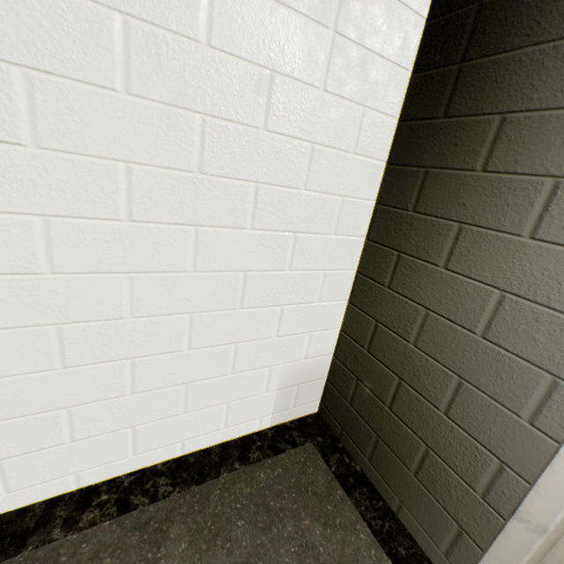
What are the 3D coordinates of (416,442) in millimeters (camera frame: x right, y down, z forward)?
(547, 654, 1147)

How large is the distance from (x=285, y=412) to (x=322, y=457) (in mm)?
290

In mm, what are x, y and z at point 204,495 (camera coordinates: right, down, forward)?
(-324, 899, 1187)

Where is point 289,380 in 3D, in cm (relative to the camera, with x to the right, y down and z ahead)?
(4, 52, 149)

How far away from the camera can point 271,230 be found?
1.10 metres

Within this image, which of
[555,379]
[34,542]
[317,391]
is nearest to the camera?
[555,379]

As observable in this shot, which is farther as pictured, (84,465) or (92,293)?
(84,465)

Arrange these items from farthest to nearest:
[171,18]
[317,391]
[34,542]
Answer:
[317,391] → [34,542] → [171,18]

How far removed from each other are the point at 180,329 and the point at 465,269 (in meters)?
1.05

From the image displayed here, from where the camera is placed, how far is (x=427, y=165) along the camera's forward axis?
1.07m

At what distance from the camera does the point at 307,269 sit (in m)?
1.26

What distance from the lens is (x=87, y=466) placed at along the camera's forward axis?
112 cm

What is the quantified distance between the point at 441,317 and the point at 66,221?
4.10 feet

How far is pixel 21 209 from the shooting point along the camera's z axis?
2.39 ft

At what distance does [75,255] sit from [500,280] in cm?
128

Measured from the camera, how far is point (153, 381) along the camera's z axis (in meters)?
1.11

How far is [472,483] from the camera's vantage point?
0.97 metres

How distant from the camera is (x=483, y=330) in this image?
0.92 m

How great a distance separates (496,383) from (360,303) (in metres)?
0.61

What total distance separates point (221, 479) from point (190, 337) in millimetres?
687

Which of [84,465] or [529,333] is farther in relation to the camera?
[84,465]

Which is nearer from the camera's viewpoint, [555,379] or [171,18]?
[171,18]

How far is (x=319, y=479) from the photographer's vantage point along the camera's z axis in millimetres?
1332
